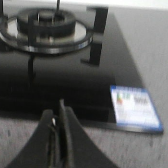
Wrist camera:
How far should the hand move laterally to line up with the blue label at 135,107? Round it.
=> 0.09 meters to the right.
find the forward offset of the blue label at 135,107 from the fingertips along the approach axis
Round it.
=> 0.13 meters.
